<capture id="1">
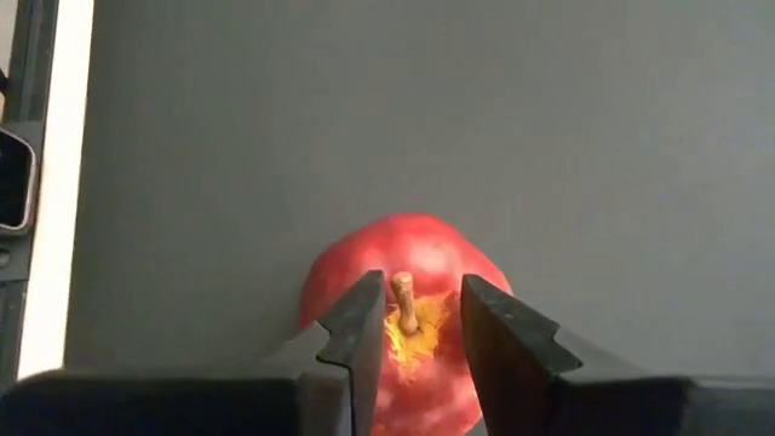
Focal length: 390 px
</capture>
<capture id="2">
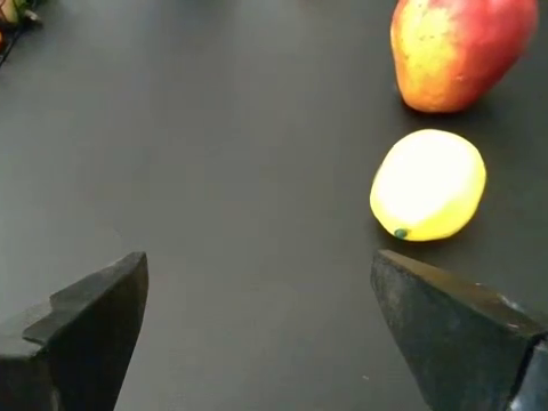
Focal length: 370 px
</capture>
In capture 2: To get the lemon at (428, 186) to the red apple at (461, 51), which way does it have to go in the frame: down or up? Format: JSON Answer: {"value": "up"}
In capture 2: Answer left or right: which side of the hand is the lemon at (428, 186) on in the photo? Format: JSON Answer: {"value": "right"}
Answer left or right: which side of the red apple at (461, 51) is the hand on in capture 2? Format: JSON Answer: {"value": "left"}
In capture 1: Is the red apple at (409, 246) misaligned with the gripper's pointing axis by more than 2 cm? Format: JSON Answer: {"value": false}
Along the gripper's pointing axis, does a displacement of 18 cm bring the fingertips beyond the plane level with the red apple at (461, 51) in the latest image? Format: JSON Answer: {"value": true}
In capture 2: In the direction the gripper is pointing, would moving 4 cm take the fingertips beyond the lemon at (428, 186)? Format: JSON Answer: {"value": false}
